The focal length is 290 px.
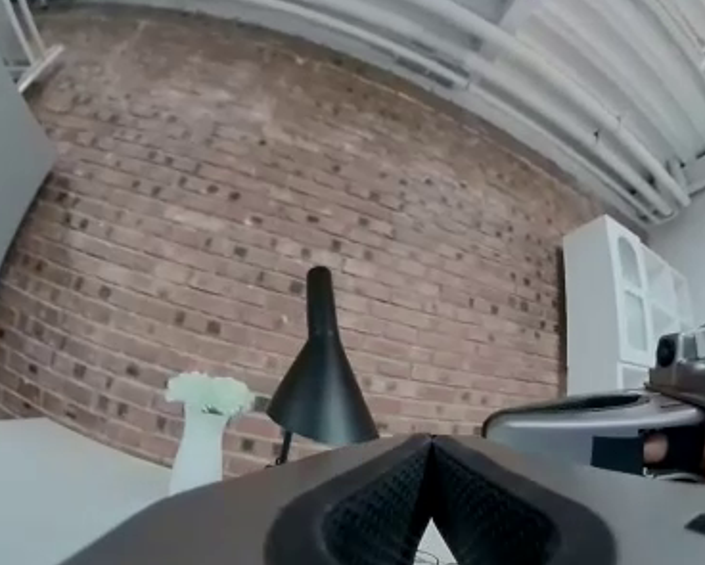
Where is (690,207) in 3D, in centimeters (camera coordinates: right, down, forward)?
(261.6, -66.3, 128.5)

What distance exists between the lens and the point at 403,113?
126.7 centimetres

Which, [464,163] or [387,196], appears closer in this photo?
[387,196]

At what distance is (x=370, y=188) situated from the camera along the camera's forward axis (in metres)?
1.09

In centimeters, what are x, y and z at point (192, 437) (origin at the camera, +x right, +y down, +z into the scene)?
(-28.1, 25.3, 44.6)

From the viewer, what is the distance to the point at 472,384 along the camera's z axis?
37.00 inches

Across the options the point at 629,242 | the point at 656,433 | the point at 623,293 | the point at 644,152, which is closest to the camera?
the point at 656,433

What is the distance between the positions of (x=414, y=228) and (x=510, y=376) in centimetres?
69.9

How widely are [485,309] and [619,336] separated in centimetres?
54.3

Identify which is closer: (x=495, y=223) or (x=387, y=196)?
(x=387, y=196)

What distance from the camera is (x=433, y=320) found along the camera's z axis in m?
0.98

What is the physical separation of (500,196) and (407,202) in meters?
0.54

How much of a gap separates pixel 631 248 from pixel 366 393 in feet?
4.47

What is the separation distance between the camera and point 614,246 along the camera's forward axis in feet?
2.98

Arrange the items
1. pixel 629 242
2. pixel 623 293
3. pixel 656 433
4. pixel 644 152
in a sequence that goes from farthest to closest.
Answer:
pixel 644 152 → pixel 629 242 → pixel 623 293 → pixel 656 433

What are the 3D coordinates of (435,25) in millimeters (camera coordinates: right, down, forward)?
(339, -1308, 1152)

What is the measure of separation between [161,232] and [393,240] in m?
0.77

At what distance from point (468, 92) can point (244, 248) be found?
4.700 feet

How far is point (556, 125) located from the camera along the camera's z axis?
132.1 centimetres

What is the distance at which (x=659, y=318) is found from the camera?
960 millimetres

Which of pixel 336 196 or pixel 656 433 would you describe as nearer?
pixel 656 433

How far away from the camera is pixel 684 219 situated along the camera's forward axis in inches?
52.40

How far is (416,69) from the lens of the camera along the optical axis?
1.37 meters
